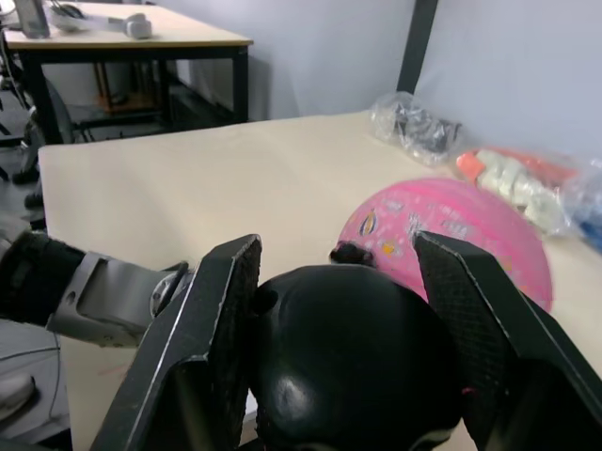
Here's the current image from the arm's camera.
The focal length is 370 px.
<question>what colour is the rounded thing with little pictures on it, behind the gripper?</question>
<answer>Pink</answer>
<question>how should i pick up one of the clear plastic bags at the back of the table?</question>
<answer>Pinch a loose fold of the plastic and lift gently so it doesn't tear.</answer>
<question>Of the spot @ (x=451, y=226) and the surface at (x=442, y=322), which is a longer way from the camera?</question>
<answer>The spot @ (x=451, y=226)</answer>
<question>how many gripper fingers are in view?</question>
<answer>Two</answer>
